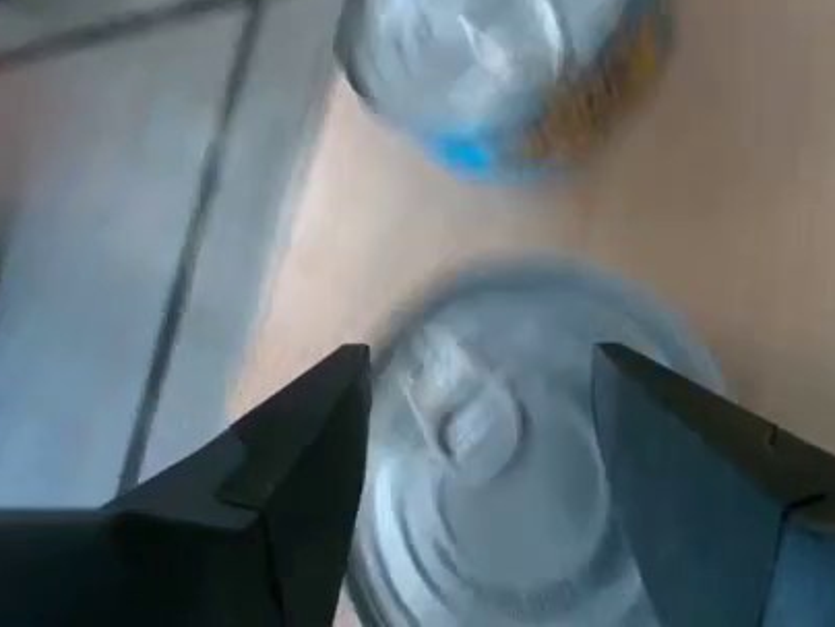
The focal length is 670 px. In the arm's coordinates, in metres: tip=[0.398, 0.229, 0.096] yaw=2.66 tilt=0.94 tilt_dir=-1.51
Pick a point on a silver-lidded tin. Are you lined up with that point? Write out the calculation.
Silver-lidded tin: at (507, 485)
Going straight down, the gripper lands at: (547, 399)
Gap right in the picture ≈ -0.010 m
Gap up in the picture ≈ -0.015 m
Picture right, in the arm's axes = (cos(yaw), sin(yaw)) = (cos(2.66), sin(2.66)) = (-0.886, 0.463)
Picture up, in the arm's axes = (-sin(yaw), cos(yaw)) = (-0.463, -0.886)
Move = gap right × picture right + gap up × picture up = -0.010 × (-0.886, 0.463) + (-0.015) × (-0.463, -0.886) = (0.016, 0.009) m
Goal = tip + move = (0.398, 0.229) + (0.016, 0.009) = (0.414, 0.238) m
Length of the move = √(0.016² + 0.009²) = 0.018 m
Lined up (within 0.02 m)? 0.018 < 0.02, so yes
